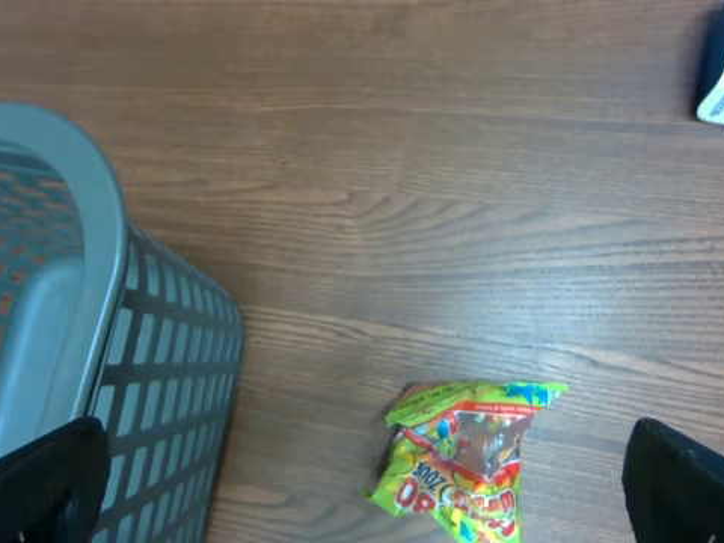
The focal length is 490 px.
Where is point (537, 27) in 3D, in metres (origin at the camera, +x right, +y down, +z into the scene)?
(0.175, -0.242, 0.485)

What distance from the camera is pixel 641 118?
0.452m

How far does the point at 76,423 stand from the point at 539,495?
41.1 centimetres

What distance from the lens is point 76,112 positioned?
55.1cm

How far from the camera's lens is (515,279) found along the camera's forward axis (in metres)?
0.442

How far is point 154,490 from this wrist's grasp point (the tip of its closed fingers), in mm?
269

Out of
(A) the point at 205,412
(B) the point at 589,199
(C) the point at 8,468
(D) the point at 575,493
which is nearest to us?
(C) the point at 8,468

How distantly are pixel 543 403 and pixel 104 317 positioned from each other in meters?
0.327

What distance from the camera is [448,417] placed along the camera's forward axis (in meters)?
0.390

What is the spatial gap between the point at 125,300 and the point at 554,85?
1.407 ft

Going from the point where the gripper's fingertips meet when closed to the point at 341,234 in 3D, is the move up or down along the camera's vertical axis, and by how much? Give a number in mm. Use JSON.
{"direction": "up", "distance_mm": 70}

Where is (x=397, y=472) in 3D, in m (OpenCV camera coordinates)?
(0.029, 0.163, 0.396)

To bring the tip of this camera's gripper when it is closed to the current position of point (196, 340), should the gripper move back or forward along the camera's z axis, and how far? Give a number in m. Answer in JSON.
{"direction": "forward", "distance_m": 0.240}

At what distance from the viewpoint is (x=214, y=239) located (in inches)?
19.43

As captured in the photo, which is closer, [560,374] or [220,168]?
[560,374]

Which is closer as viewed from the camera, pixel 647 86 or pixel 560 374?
pixel 560 374

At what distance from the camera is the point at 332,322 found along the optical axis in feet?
1.506

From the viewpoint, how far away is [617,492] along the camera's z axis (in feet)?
1.306

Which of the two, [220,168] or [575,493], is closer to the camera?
[575,493]

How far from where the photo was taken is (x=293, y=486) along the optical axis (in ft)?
1.433

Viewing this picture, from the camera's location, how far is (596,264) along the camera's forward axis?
17.09 inches

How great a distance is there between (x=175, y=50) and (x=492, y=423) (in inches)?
19.96

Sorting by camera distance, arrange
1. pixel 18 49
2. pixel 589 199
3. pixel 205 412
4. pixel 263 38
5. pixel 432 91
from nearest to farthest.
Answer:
pixel 205 412 < pixel 589 199 < pixel 432 91 < pixel 263 38 < pixel 18 49

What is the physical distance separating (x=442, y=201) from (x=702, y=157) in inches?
9.21

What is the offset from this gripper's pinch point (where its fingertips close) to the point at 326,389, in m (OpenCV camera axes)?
(-0.031, 0.074, 0.353)

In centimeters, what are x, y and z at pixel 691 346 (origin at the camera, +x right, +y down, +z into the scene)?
(27.8, 6.3, 41.0)

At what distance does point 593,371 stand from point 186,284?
33.7 cm
